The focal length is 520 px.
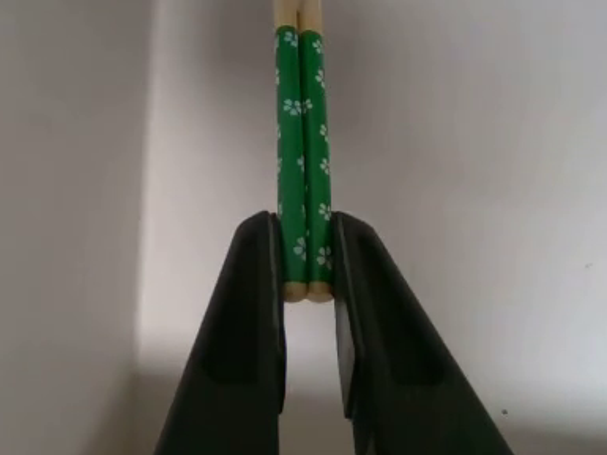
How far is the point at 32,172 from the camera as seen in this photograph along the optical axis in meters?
0.159

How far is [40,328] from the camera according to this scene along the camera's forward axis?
17.3 centimetres

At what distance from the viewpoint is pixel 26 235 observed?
0.159m

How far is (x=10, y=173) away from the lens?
14.8cm

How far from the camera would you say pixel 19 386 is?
0.166 m

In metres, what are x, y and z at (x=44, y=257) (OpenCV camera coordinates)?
(-0.089, 0.010, 0.170)

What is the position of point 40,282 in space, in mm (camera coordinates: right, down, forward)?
(-90, 19, 170)

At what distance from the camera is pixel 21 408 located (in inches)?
6.63

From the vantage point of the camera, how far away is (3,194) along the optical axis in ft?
0.477

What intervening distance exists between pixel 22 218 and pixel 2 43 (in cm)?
5.2

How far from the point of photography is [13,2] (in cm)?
13.9

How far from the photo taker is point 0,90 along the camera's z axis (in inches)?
5.49

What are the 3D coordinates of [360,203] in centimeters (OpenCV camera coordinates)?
(2.4, -1.0, 23.0)
